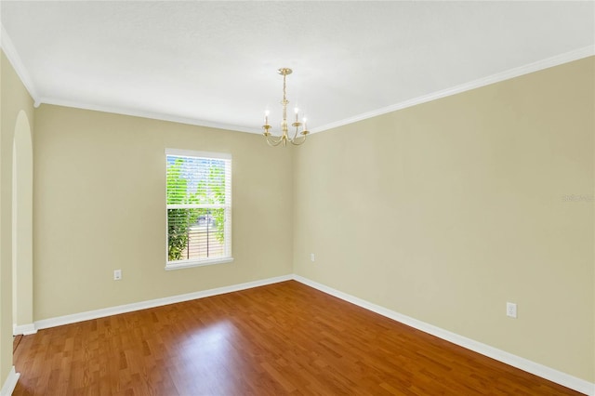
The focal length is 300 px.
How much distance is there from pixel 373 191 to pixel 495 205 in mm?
1445

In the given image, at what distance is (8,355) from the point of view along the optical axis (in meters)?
2.28

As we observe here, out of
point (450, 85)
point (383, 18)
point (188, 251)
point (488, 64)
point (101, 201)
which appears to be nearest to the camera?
point (383, 18)

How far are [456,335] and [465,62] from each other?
258cm

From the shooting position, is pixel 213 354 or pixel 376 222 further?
pixel 376 222

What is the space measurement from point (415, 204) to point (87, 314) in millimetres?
4115

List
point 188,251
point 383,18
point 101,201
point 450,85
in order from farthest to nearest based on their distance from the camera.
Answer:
point 188,251
point 101,201
point 450,85
point 383,18

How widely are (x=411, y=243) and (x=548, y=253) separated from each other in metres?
1.26

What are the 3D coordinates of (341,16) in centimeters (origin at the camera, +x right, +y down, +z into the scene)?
(27, -112, 187)

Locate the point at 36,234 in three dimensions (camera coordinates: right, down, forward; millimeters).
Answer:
(-2924, 412, 3396)

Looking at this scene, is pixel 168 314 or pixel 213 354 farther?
pixel 168 314

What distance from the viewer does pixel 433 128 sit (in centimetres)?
329

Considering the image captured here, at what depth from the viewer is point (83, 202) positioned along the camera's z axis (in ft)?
12.0

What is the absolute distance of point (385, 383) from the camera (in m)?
2.41

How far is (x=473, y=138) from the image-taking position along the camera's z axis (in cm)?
295

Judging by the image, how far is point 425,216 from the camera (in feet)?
11.1

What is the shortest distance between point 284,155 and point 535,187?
3.66 m

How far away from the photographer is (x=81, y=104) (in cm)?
361

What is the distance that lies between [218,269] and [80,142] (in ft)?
8.13

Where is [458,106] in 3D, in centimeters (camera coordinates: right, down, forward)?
(163, -93, 307)

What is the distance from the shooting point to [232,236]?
4816 millimetres

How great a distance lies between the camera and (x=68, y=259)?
3568 mm

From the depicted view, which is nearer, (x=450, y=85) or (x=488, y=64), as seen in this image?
(x=488, y=64)
